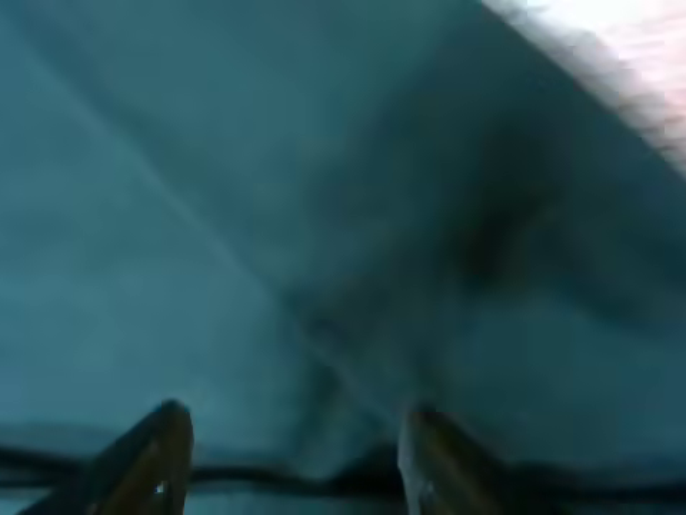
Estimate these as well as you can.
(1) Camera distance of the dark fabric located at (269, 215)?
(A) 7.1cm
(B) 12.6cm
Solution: (B)
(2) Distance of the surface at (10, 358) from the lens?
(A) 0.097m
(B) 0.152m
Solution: (B)
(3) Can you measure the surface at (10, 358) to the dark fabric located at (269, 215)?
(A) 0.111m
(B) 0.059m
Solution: (A)
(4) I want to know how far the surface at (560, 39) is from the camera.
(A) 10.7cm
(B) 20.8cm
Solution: (A)
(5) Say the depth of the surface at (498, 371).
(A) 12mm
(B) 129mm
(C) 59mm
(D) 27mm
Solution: (B)
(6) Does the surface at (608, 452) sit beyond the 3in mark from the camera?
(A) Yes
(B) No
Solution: (A)
